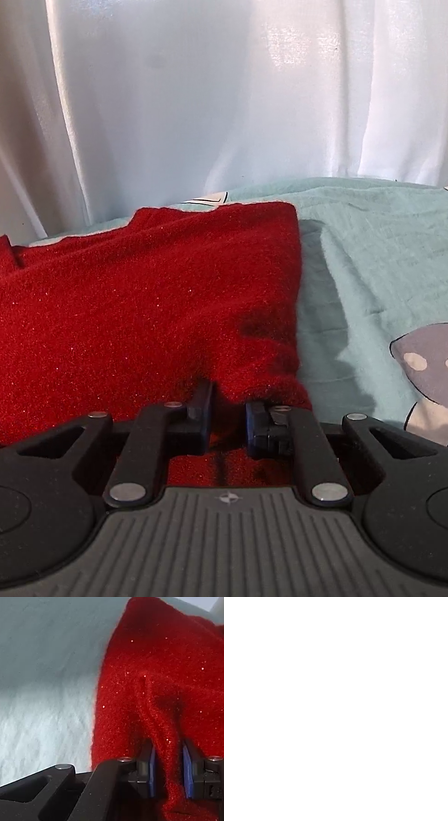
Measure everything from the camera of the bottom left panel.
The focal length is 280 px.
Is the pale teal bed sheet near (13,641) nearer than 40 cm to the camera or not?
Yes

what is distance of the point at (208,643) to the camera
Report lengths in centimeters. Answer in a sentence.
Along the camera's viewing axis, the point at (208,643) is 20.2 cm out.

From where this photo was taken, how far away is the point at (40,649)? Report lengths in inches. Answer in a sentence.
The point at (40,649) has a depth from the camera of 8.6 in.

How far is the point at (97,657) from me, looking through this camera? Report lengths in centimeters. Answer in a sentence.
Relative to the camera, the point at (97,657) sits at a depth of 22.4 cm.

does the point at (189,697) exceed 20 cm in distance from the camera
No

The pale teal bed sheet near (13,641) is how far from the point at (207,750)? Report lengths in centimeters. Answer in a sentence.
The distance separating the point at (207,750) and the pale teal bed sheet near (13,641) is roughly 16.9 cm.

